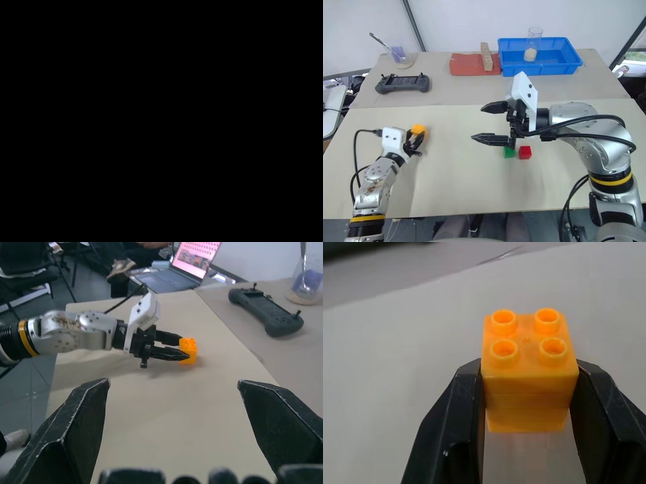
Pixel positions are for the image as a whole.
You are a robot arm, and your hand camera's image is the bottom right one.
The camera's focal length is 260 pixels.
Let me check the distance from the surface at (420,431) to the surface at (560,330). 6 cm.
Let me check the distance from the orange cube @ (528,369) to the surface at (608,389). 2 cm.
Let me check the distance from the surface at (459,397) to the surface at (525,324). 4 cm.
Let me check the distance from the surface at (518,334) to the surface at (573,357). 2 cm.
